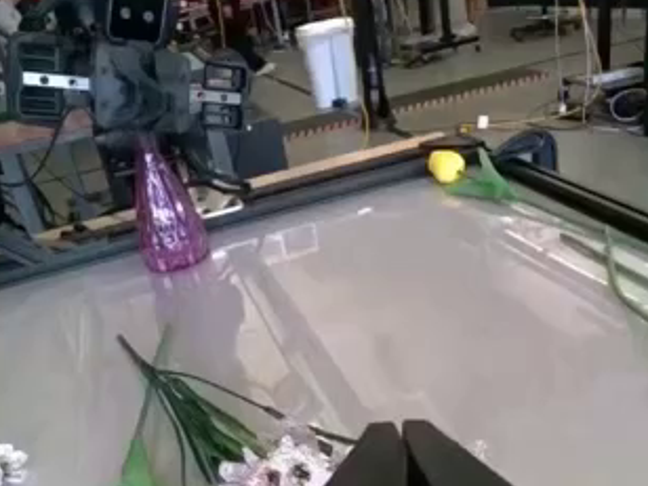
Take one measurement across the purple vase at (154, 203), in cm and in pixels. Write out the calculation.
Physical size ≈ 5.5 cm
Opposite edges: (135, 208), (190, 196)
Size in the image = √((190 − 135)² + (208 − 196)²) = 56 px
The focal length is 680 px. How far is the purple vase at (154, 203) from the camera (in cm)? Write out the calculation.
Distance = focal length × physical size / size in the image = 680 × 5.5 / 56 = 66.8 cm
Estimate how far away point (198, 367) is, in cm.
49.2
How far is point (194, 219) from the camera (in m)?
0.671
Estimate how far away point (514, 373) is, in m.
0.412
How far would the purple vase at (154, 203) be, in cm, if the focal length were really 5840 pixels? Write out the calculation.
Distance = focal length × physical size / size in the image = 5840 × 5.5 / 56 = 573.6 cm
